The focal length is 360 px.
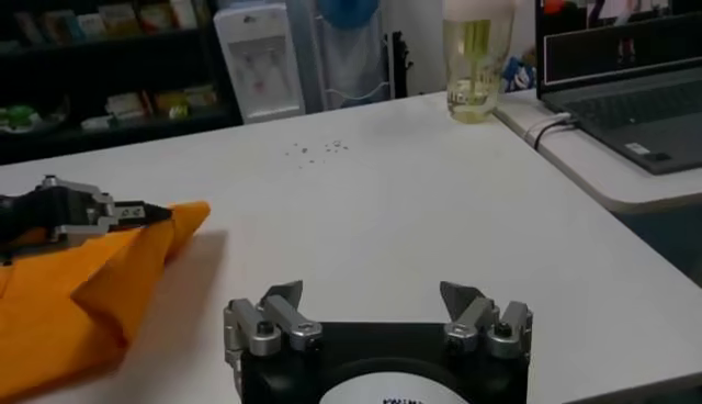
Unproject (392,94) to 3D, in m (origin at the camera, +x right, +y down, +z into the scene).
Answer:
(0.189, -0.553, 1.771)

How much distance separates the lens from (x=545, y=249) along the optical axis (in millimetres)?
375

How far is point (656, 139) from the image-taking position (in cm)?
48.6

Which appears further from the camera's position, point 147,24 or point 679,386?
point 147,24

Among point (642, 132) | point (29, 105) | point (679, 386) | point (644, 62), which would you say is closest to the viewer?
point (679, 386)

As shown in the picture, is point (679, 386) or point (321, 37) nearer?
point (679, 386)

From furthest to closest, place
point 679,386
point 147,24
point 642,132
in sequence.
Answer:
point 147,24 > point 642,132 > point 679,386

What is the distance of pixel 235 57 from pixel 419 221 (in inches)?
55.04

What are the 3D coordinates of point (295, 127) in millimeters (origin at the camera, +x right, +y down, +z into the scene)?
(-110, -151, 684)

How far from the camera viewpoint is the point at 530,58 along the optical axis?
1.918 metres

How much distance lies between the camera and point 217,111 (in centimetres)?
175.7

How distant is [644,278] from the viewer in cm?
33.4

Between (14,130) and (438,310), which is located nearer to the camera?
(438,310)

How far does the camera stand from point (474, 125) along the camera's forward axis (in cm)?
61.2

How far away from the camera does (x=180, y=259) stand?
1.391 feet

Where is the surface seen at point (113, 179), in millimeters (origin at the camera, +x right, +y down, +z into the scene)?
(-404, -47, 601)

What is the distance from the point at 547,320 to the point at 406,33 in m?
1.896

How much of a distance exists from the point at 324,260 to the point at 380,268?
0.208 ft

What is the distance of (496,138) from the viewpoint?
57.0cm

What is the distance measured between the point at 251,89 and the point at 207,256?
1.365 metres

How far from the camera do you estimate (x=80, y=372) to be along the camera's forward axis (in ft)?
1.048

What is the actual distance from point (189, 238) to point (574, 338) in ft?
1.386

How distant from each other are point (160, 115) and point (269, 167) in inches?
59.46
